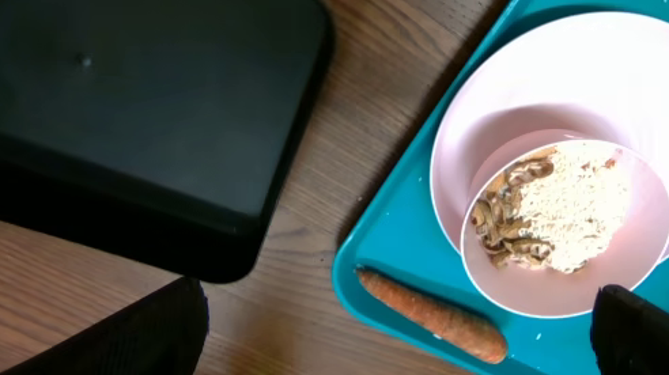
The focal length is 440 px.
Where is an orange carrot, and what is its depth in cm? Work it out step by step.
Location: (458, 326)
Edges: (359, 277), (506, 351)
Size in the image = √((506 − 359)² + (351 − 277)²) = 165 px
True size ≈ 12.1 cm
Depth = focal length × true size / size in the image = 440 × 12.1 / 165 = 32.3 cm
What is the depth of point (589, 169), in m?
0.267
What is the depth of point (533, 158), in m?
0.265
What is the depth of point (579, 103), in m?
0.268
